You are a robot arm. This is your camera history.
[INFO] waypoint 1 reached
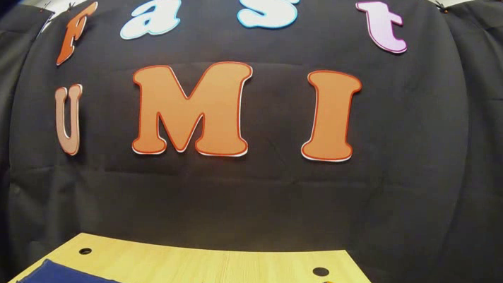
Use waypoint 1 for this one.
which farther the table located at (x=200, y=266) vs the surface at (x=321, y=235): the surface at (x=321, y=235)
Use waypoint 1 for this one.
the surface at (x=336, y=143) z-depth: 23.9 inches
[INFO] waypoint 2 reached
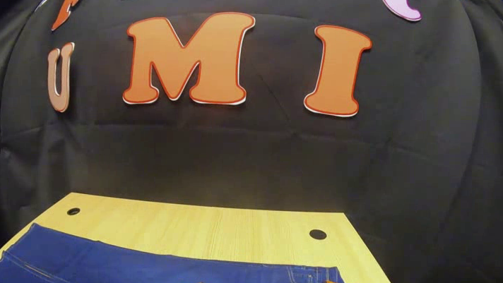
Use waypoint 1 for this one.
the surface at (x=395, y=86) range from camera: 23.7 inches
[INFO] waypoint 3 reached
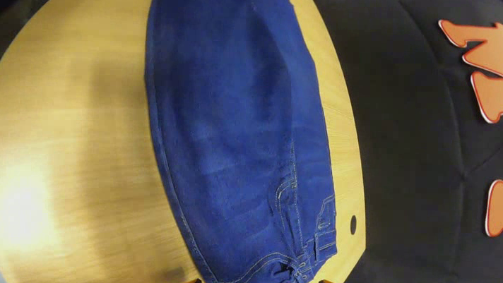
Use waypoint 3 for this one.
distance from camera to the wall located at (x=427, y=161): 17.2 inches
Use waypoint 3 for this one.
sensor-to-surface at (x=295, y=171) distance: 10.5 inches
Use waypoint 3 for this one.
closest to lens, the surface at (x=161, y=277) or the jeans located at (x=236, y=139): the surface at (x=161, y=277)
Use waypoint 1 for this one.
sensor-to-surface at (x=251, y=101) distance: 23.8 inches
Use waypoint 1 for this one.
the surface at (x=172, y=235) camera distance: 25.0 inches
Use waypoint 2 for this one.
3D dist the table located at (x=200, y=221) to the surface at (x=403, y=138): 25.9 inches
